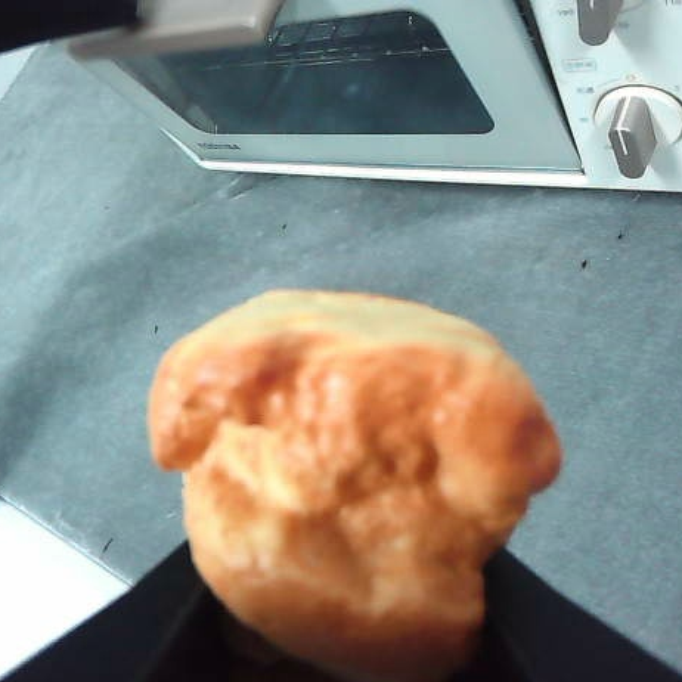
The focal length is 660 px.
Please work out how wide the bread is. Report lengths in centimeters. 4.7 cm
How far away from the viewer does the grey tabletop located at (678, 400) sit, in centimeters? 30.0 cm
